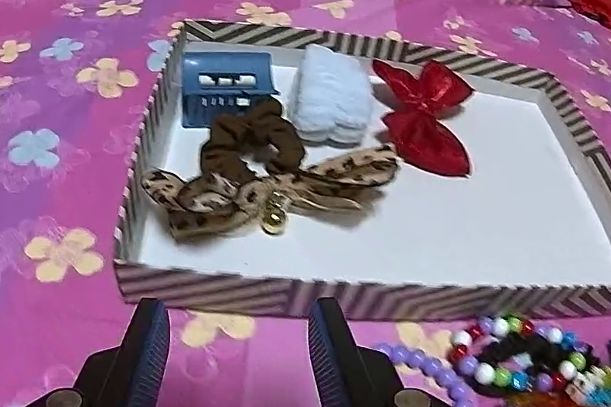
**For a vector drawn from the blue clip to the red bow in image coordinates, does its horizontal component point left or right?**
right

**After exchanging the two side halves of this picture, would the right half contain the red bow?**
no

**If the picture were rotated 90 degrees to the right, would the blue clip sit above or below the pale blue scrunchie at (x=334, y=101)?**
above

